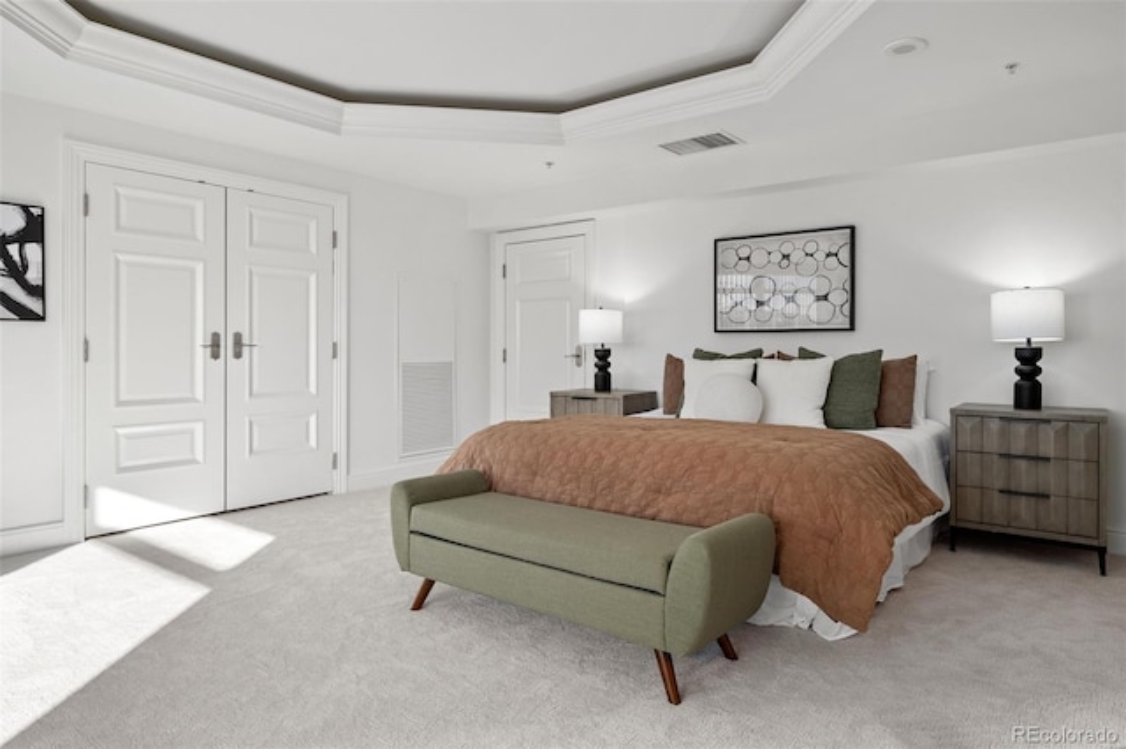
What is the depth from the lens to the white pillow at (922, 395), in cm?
404.3
